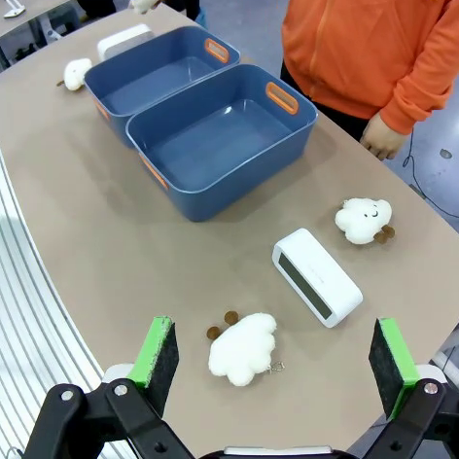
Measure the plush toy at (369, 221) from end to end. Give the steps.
True size ≈ 8.7 cm
Endpoints: (335, 221), (389, 221)
Apparent size = 389 - 335 = 54 px
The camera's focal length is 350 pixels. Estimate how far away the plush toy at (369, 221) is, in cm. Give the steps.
Distance = focal length * true size / apparent size = 350 * 8.7 / 54 = 56.4 cm
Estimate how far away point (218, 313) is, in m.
0.491
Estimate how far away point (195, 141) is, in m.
0.625
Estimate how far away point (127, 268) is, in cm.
51.1
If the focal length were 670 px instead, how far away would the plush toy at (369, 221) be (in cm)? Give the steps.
Distance = focal length * true size / apparent size = 670 * 8.7 / 54 = 107.9 cm
